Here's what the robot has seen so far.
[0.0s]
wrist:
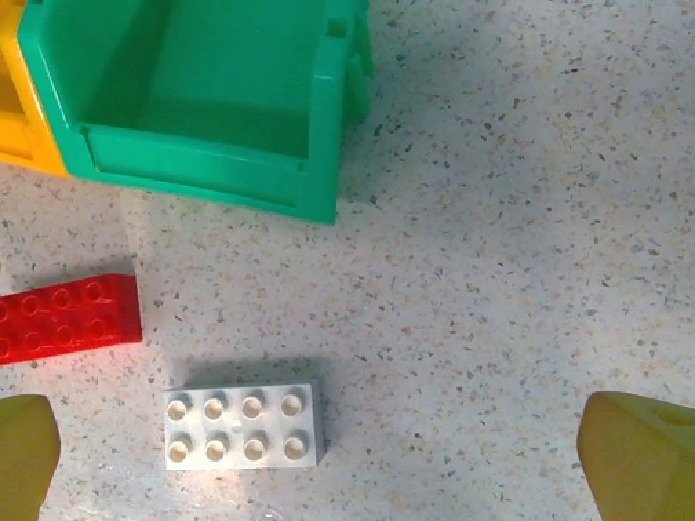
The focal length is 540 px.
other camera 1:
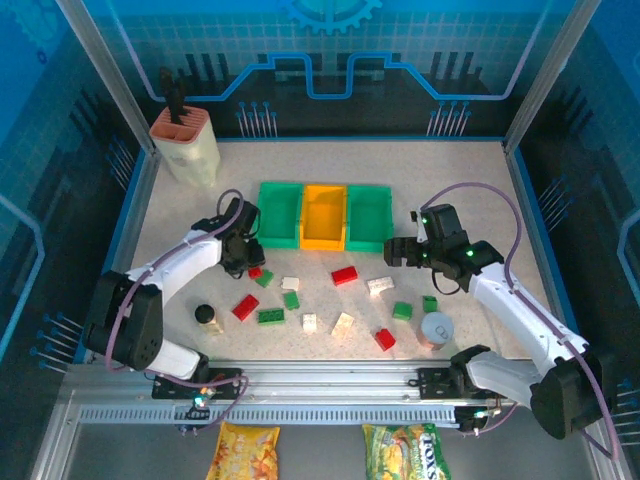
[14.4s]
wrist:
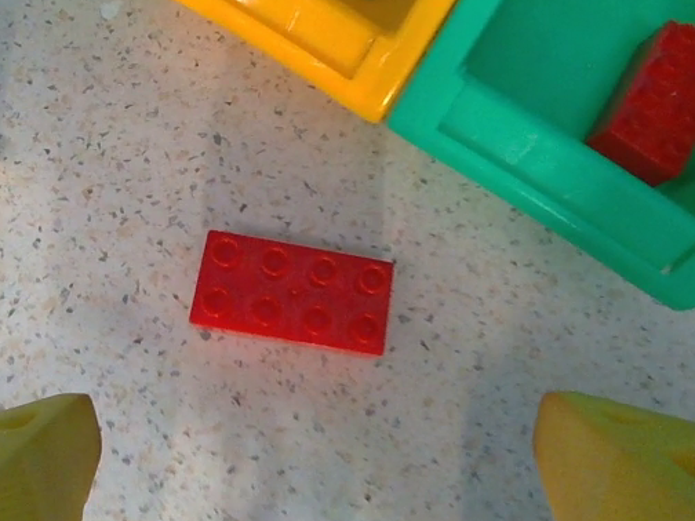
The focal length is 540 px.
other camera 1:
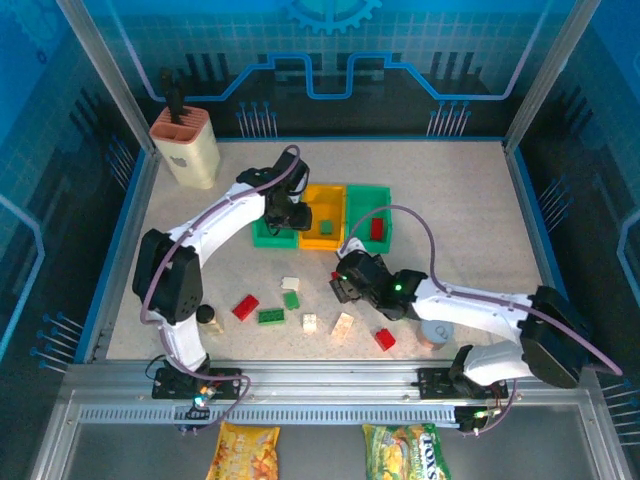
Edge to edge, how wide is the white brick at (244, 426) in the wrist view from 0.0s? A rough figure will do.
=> 3 centimeters
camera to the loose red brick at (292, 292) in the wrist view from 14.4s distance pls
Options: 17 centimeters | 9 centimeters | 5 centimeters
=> 17 centimeters
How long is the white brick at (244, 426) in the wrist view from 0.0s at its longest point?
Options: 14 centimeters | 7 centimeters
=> 7 centimeters
